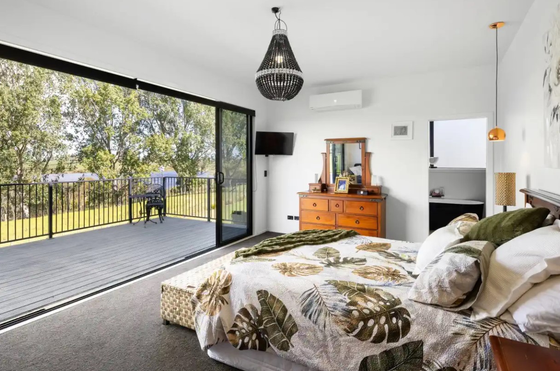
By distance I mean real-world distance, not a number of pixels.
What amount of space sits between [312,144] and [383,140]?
3.88ft

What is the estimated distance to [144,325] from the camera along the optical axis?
2.42 metres

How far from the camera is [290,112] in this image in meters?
5.53

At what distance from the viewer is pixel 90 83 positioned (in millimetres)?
6530

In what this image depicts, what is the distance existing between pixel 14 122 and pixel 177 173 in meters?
3.34

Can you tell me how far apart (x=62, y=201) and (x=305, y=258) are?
5.38 meters

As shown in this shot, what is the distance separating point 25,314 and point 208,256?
6.77 feet

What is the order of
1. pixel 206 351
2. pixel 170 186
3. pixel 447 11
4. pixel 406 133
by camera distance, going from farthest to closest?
1. pixel 170 186
2. pixel 406 133
3. pixel 447 11
4. pixel 206 351

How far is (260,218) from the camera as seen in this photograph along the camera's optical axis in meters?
5.69

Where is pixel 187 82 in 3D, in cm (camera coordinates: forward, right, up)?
(398, -118, 132)

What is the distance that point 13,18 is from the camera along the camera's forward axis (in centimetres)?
237

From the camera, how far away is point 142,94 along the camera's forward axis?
7.25 meters

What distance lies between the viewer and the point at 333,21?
2914mm

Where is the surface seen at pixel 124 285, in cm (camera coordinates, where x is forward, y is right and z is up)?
(323, -166, -106)

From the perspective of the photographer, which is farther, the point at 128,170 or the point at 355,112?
the point at 128,170

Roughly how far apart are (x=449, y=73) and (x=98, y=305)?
5080 millimetres

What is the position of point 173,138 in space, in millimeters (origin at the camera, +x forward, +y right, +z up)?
(7751, -2687, 1177)

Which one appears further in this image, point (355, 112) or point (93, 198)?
point (93, 198)

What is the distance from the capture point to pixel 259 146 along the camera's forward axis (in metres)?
5.41

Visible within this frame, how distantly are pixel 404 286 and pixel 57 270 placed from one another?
392 centimetres

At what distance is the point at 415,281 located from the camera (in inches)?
63.0

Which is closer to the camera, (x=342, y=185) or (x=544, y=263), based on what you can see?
(x=544, y=263)

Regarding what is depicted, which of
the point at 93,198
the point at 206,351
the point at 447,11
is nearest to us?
the point at 206,351
